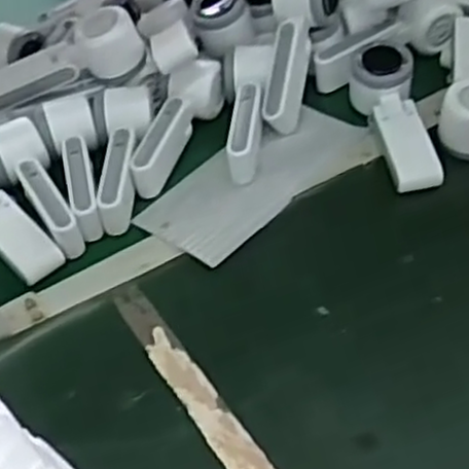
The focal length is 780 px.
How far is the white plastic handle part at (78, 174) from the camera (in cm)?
72.7
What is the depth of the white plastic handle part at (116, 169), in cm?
72.4
